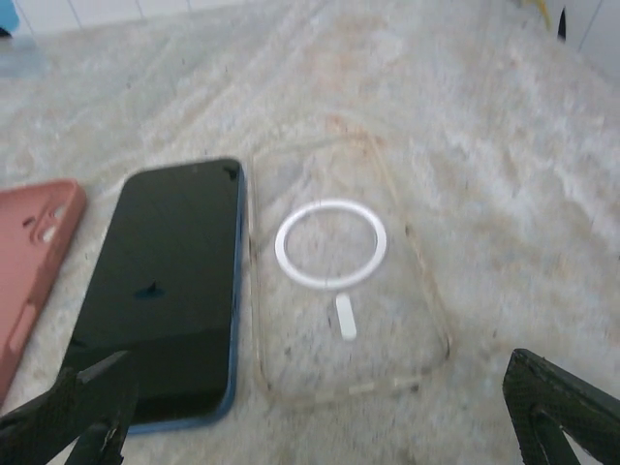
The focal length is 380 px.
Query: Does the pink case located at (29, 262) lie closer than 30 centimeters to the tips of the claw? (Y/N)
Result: Y
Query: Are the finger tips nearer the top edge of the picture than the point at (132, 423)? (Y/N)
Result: Y
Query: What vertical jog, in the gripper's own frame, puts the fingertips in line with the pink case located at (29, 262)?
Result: 2.7 centimeters down
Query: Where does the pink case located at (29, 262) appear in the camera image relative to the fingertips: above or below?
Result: above
